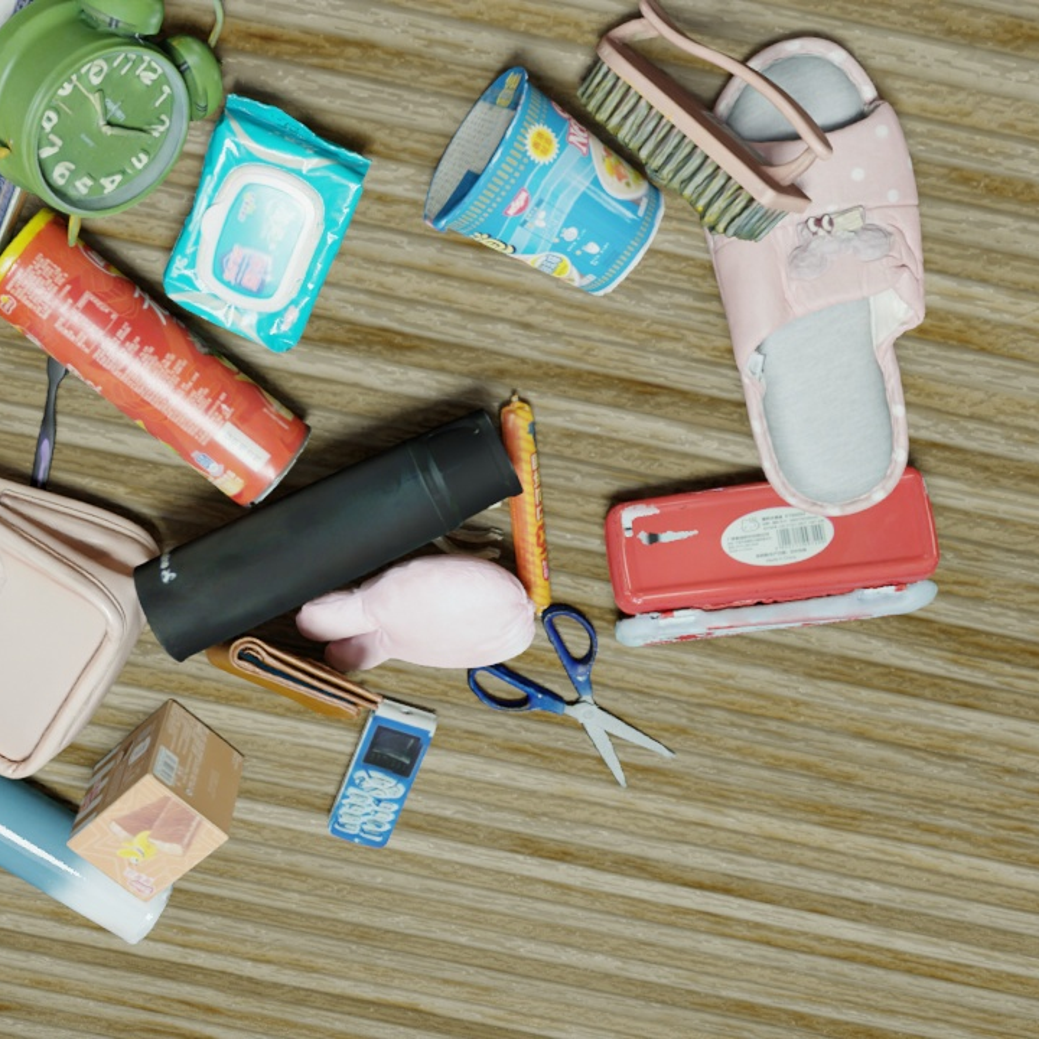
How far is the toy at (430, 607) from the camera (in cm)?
89.4
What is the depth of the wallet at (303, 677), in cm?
90.0
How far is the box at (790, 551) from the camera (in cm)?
87.2
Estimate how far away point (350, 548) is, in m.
0.806
